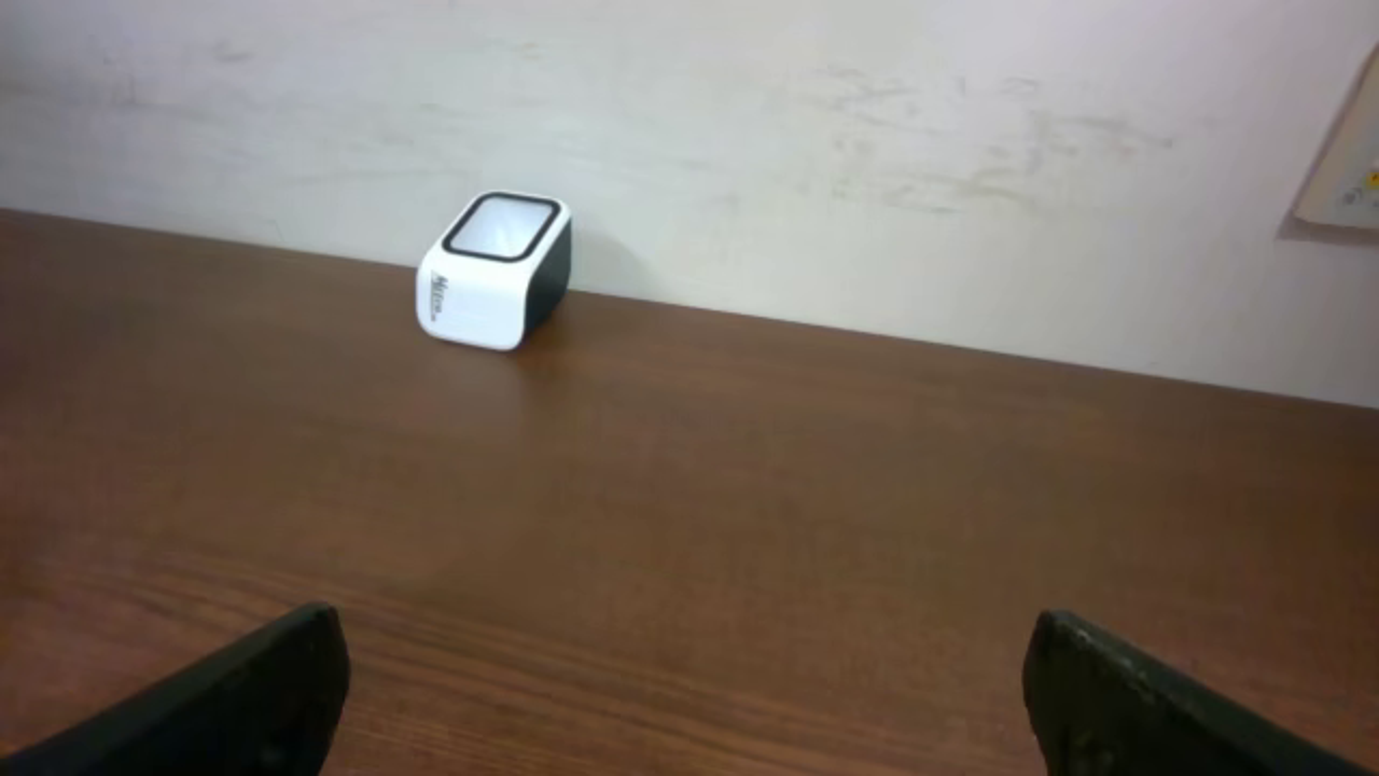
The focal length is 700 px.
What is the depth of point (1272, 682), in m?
0.319
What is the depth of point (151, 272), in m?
0.619
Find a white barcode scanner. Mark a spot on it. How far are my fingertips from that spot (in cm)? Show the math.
Where the fingertips would meet: pixel (681, 642), depth ~ 9.5 cm
White barcode scanner: pixel (496, 266), depth ~ 51.8 cm
Ahead = object depth - fingertip depth = 51.8 - 9.5 = 42.3 cm
Right of the fingertips ~ -13.8 cm
Down from the fingertips ~ -12.3 cm
Total distance = sqrt(ahead**2 + right**2 + down**2) = sqrt(42.3**2 + (-13.8)**2 + (-12.3)**2) = 46.2 cm
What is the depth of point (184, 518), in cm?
35.3
